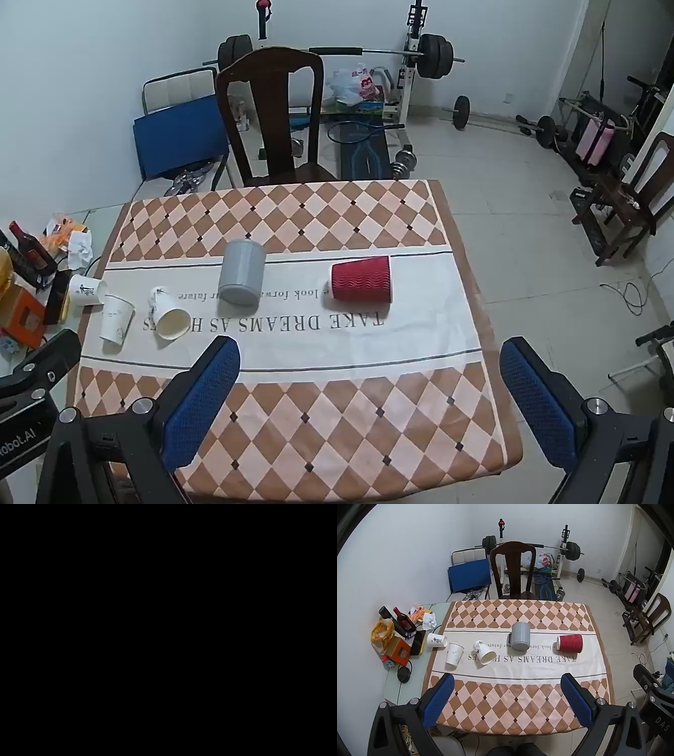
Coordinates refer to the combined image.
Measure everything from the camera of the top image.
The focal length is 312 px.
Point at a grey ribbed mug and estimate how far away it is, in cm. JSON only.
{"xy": [241, 273], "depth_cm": 50.0}
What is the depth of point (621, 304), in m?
1.439
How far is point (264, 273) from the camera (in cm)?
59.0
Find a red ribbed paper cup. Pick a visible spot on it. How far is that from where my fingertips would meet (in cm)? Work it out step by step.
Where the fingertips would meet: at (370, 335), depth: about 12.9 cm
Red ribbed paper cup: at (362, 280), depth: about 52.3 cm
Ahead = object depth - fingertip depth = 52.3 - 12.9 = 39.4 cm
Right of the fingertips: about -1.3 cm
Down from the fingertips: about 1.5 cm
Straight-line distance = sqrt(ahead^2 + right^2 + down^2) = sqrt(39.4^2 + (-1.3)^2 + 1.5^2) = 39.4 cm
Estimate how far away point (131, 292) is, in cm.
52.6
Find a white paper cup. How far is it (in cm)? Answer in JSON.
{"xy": [170, 314], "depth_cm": 46.2}
